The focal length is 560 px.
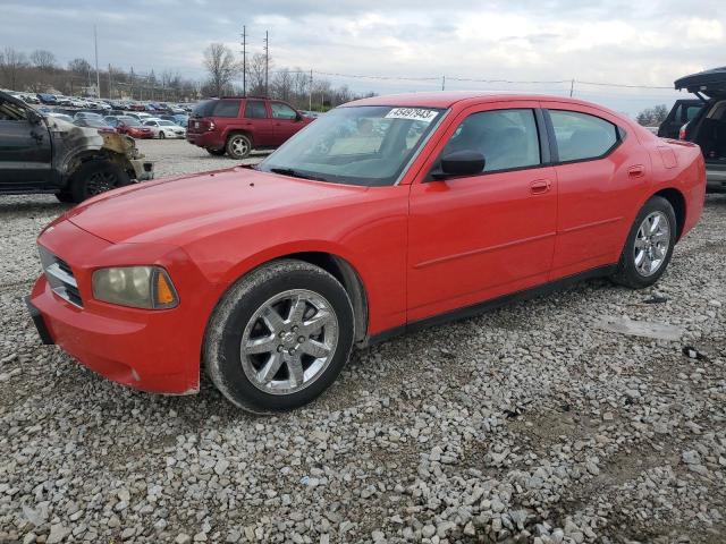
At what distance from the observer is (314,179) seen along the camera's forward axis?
3.30 metres

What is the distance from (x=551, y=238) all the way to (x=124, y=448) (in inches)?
112

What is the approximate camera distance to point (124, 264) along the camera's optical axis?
2.42m

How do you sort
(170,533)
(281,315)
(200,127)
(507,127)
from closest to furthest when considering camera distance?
(170,533), (281,315), (507,127), (200,127)

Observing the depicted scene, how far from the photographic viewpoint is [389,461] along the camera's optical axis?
248 centimetres

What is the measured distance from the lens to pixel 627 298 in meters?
4.54

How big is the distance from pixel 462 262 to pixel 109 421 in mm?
2071

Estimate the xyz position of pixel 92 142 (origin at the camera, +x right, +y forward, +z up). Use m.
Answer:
(-3.85, 8.01, 1.85)

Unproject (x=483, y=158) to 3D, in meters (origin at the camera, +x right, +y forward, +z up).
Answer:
(0.68, 3.15, 0.64)

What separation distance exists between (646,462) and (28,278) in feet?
16.0

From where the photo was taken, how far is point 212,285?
8.08 feet

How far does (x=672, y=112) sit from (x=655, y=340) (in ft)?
33.9

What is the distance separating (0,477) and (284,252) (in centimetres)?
151

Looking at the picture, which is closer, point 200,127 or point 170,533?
point 170,533

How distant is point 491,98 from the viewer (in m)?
3.63

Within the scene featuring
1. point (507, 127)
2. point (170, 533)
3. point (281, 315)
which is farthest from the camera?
point (507, 127)

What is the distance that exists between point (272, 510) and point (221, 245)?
1.12 metres

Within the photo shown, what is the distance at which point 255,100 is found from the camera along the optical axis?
17.0 meters

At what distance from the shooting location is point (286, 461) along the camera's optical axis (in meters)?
2.48

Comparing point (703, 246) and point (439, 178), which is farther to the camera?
point (703, 246)

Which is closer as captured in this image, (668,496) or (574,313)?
(668,496)

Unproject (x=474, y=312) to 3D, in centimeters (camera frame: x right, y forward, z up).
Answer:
(71, 356, -25)

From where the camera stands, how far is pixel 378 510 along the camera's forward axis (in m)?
2.20
